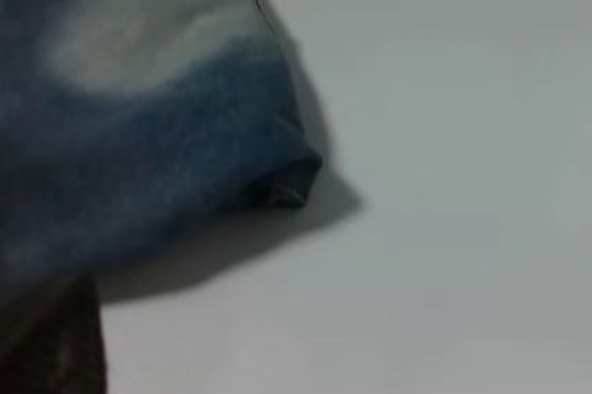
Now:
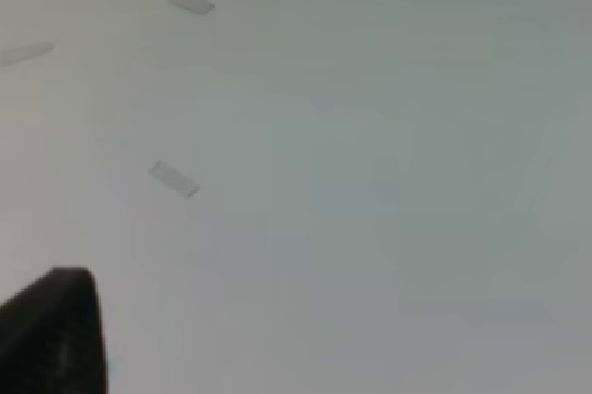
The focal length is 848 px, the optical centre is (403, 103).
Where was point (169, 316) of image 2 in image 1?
[169, 319]
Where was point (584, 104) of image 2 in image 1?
[583, 104]
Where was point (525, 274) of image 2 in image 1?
[526, 276]
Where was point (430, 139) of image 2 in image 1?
[430, 140]
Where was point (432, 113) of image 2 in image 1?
[431, 115]
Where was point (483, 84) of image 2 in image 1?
[483, 85]
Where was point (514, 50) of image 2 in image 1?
[513, 51]
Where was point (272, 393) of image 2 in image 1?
out of view
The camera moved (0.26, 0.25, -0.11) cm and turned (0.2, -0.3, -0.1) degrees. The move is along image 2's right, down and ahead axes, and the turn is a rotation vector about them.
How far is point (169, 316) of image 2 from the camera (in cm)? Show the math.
In image 1: (169, 319)
Lens distortion: small
Corrected for the turn = (169, 319) rotated by (-0.2, 0.3, 0.1) degrees = (173, 321)
Parallax in y = 321 - 316 = 5 px, too small to triangulate
Estimated depth ≈ 40.5 cm
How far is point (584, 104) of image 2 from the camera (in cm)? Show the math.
In image 1: (583, 104)
Lens distortion: small
Corrected for the turn = (583, 104) rotated by (-0.2, 0.3, 0.1) degrees = (588, 107)
Parallax in x = 588 - 584 = 4 px, too small to triangulate
Estimated depth ≈ 49.9 cm
